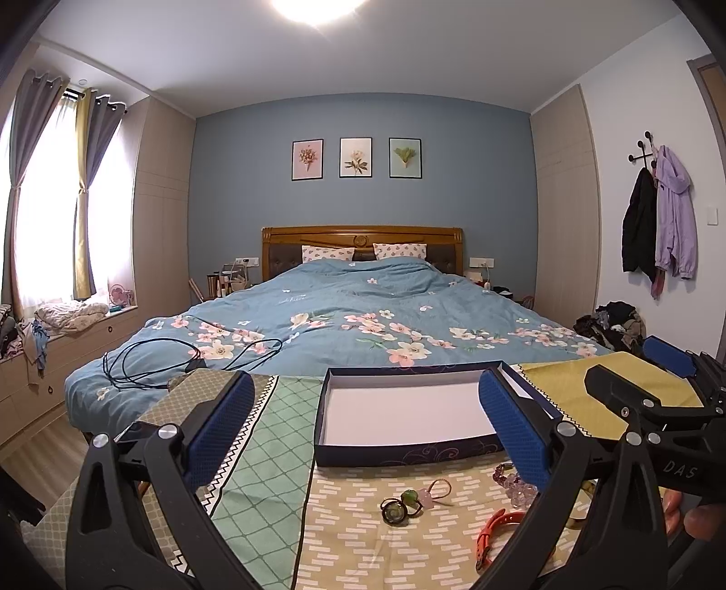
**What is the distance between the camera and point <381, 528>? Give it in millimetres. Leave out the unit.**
171

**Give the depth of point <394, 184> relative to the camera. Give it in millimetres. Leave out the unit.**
2403

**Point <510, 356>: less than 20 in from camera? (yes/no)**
No.

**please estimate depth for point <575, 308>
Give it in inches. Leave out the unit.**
73.0

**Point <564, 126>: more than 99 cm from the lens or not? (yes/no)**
Yes.

